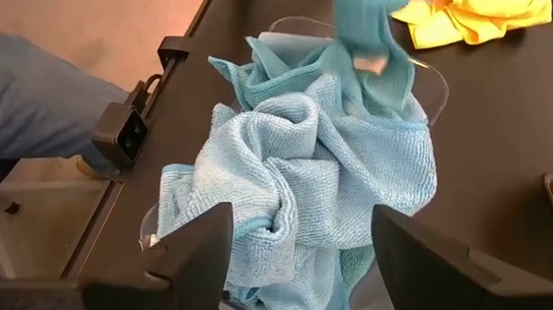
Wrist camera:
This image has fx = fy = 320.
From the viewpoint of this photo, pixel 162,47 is 0.413 meters away.
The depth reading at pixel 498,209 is 0.347 meters.
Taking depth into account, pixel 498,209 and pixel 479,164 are 0.054 meters apart.
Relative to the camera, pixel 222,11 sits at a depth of 0.462 meters.
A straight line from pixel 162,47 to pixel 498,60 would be 0.470 meters long.
